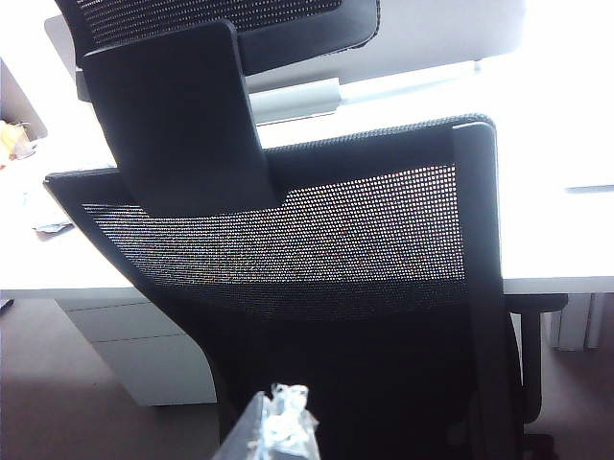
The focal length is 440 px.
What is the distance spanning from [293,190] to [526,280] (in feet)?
0.979

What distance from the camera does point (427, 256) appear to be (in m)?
0.424

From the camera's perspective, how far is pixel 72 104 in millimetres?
1467

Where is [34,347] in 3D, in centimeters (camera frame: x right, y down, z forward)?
(-118.4, 50.5, 186.1)

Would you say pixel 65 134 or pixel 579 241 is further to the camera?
pixel 65 134

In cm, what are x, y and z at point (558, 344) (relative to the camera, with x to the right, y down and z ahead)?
(75.8, 35.7, 135.0)

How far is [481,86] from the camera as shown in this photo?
99.5 centimetres

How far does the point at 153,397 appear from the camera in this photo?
4.634 ft

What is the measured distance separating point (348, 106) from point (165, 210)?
0.802 m

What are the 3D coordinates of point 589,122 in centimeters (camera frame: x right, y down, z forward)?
(46.6, -17.9, 73.6)

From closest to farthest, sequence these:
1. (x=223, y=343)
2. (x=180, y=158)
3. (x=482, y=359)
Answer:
(x=180, y=158) < (x=482, y=359) < (x=223, y=343)

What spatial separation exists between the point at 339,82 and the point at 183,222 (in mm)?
793

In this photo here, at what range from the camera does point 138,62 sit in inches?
12.25

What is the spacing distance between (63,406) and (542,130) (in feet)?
5.578

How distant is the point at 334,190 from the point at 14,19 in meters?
1.445

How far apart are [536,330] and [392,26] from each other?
28.65 inches

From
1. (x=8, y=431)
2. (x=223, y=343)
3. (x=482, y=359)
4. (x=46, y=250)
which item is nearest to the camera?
(x=482, y=359)

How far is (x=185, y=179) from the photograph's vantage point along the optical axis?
14.01 inches

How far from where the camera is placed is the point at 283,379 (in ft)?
2.179

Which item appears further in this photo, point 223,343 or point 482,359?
point 223,343

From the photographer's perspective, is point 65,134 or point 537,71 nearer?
point 537,71

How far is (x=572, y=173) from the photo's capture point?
62.8 centimetres

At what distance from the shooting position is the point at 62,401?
1572 mm
